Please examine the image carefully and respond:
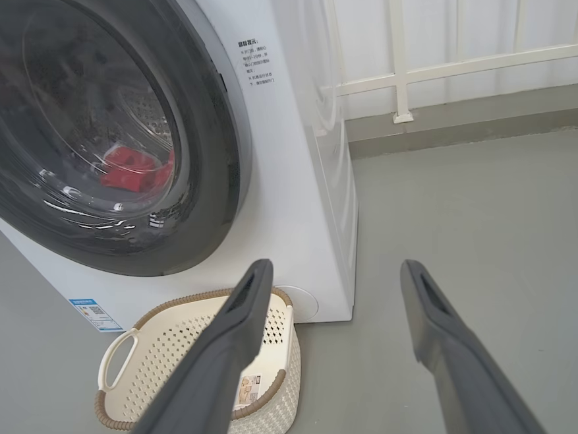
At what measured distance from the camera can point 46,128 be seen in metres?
0.574

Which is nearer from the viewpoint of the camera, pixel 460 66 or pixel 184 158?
pixel 184 158

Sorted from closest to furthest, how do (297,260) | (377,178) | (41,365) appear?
(297,260), (41,365), (377,178)

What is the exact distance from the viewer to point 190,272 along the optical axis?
60.2 centimetres

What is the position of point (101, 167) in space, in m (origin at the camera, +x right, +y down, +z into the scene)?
(-0.325, -0.084, 0.612)

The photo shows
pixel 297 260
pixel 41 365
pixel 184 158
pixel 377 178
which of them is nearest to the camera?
pixel 184 158

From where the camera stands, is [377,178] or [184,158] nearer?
[184,158]

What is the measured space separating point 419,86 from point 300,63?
1.029 meters

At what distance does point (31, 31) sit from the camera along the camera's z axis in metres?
0.448

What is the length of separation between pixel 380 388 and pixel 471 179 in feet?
2.341

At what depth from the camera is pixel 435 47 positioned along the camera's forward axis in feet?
3.844

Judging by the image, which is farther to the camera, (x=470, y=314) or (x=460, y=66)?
(x=460, y=66)

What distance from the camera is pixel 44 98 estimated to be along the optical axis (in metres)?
0.541

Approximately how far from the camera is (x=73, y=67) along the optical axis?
0.500 m

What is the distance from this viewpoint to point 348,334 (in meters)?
0.613

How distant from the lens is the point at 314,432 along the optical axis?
484 mm

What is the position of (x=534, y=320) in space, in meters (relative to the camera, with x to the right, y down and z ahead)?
(0.435, 0.183, 0.518)

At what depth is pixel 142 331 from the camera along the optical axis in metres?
0.591

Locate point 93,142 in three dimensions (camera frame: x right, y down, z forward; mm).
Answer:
(-327, -123, 596)

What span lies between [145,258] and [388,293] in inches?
18.28

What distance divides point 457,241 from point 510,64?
81.2cm

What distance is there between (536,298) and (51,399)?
39.41 inches

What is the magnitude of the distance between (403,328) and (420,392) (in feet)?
0.414
